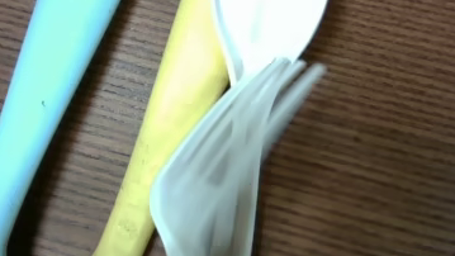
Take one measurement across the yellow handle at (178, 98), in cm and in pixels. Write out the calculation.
Actual span ≈ 1.6 cm
Edge pixels: (152, 89), (209, 109)
Span in pixels = √((209 - 152)² + (109 - 89)²) = 60 px
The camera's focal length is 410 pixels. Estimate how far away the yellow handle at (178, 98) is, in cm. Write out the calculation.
Distance from the camera = focal length × actual span / span in pixels = 410 × 1.6 / 60 = 10.9 cm
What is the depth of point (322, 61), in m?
0.110
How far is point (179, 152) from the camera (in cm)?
10.5
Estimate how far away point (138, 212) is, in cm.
10.8
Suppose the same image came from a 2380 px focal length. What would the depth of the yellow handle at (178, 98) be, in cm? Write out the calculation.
Distance from the camera = focal length × actual span / span in pixels = 2380 × 1.6 / 60 = 63.5 cm
